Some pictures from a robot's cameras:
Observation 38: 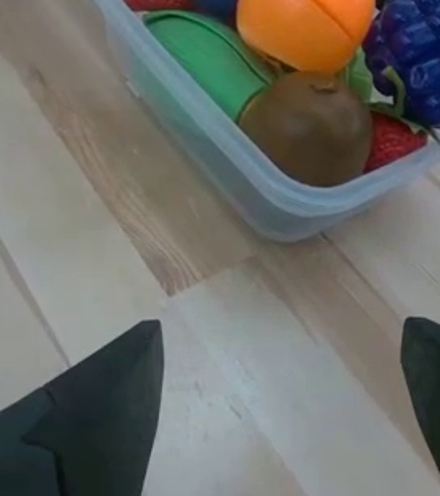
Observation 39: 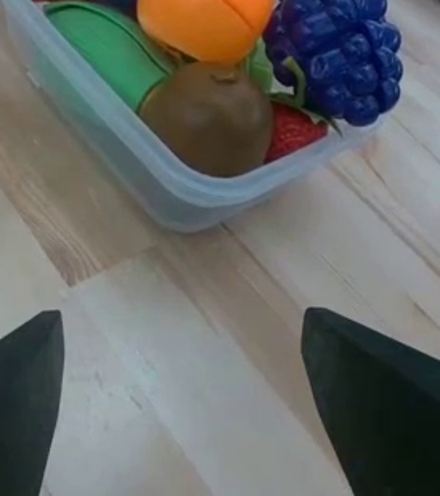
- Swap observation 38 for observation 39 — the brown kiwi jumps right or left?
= left
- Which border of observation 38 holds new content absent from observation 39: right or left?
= left
